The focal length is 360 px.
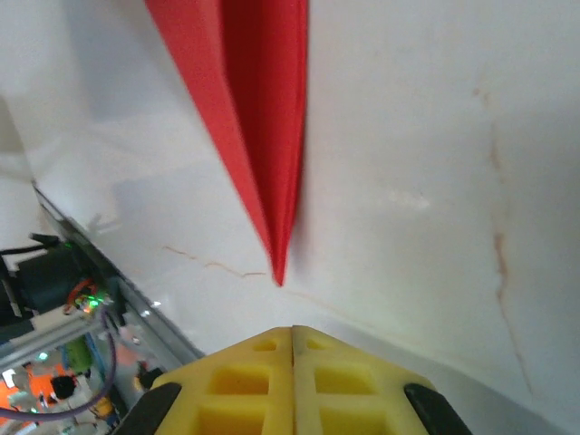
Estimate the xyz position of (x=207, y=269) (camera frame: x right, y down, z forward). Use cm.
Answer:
(-3.6, 2.4, 16.1)

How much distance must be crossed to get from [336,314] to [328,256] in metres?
0.018

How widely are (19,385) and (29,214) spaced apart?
656mm

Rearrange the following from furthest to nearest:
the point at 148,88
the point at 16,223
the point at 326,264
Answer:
the point at 16,223 → the point at 148,88 → the point at 326,264

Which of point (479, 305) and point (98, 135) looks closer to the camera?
point (479, 305)

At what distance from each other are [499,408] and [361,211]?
0.049 metres

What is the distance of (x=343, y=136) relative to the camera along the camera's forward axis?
0.256 feet

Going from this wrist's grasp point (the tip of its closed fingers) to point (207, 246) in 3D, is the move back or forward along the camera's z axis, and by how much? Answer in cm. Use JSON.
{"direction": "forward", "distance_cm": 5.8}

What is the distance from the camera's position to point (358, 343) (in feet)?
0.324

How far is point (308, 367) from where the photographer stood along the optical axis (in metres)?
0.069

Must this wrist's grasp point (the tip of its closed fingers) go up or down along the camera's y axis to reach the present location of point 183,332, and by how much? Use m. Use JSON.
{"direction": "down", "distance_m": 0.040}

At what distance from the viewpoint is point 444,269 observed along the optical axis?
0.071 metres

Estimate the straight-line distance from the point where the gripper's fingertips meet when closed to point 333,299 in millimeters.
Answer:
17

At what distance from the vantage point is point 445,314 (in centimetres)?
7.4

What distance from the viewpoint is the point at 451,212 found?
0.065m

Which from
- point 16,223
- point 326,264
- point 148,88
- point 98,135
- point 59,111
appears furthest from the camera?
point 16,223

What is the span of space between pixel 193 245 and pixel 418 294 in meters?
0.113

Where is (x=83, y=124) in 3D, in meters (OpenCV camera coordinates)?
(-0.138, -0.063, 0.239)

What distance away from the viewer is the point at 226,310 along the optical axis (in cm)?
16.2

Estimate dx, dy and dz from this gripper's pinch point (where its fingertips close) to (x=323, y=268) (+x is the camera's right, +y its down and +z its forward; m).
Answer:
(0.008, -0.019, 0.005)

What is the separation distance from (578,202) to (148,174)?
17.0cm

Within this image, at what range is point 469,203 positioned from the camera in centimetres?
6.2

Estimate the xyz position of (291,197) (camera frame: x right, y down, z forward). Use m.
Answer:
(0.001, -0.005, 0.094)

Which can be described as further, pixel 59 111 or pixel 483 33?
pixel 59 111

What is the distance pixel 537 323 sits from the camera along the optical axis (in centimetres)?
6.0

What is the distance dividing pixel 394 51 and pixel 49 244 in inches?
17.92

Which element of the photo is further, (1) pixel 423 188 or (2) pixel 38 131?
(2) pixel 38 131
